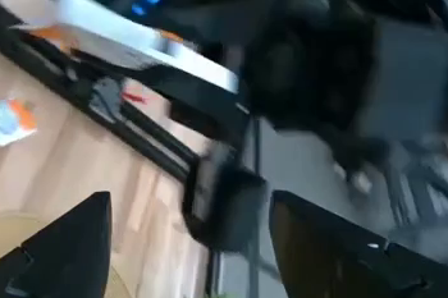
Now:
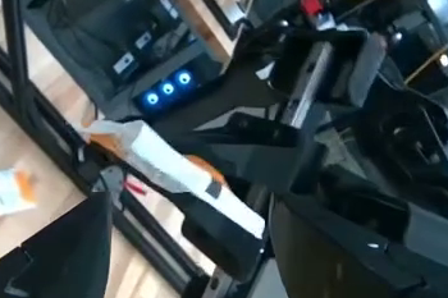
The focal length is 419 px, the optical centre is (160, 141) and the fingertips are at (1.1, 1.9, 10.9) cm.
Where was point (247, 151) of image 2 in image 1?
[205, 11]
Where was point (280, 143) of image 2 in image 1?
out of view
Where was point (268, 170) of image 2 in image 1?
[234, 27]
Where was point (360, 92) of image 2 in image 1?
out of view
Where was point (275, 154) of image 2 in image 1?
[236, 8]
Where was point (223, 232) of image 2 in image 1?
[202, 99]
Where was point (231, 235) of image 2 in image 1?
[210, 100]
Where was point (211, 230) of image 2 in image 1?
[192, 102]
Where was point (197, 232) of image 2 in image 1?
[183, 110]
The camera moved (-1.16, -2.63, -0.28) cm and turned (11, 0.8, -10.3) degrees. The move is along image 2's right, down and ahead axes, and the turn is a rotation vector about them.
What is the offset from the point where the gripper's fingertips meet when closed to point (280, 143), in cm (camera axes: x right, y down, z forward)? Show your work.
In image 1: out of view, so can't triangulate
Estimated depth ≈ 19.1 cm
Right of the camera = (x − centre x) × depth ÷ focal length = (280 − 160) × 19.1 ÷ 419 = 5.5 cm
Down from the camera = (y − centre y) × depth ÷ focal length = (143 − 141) × 19.1 ÷ 419 = 0.1 cm
From the fingertips = (right, down, depth) − fingertips = (5.5, 0.1, 19.1) − (1.1, 1.9, 10.9) = (4.4, -1.8, 8.2) cm
Would closing now pinch that exact spot? no
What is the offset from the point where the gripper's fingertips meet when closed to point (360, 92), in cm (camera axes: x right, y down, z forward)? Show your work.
In image 1: out of view, so can't triangulate
Estimated depth ≈ 19.2 cm
Right of the camera = (x − centre x) × depth ÷ focal length = (360 − 160) × 19.2 ÷ 419 = 9.2 cm
Down from the camera = (y − centre y) × depth ÷ focal length = (92 − 141) × 19.2 ÷ 419 = -2.2 cm
From the fingertips = (right, down, depth) − fingertips = (9.2, -2.2, 19.2) − (1.1, 1.9, 10.9) = (8.1, -4.1, 8.3) cm
Would closing now pinch that exact spot? no
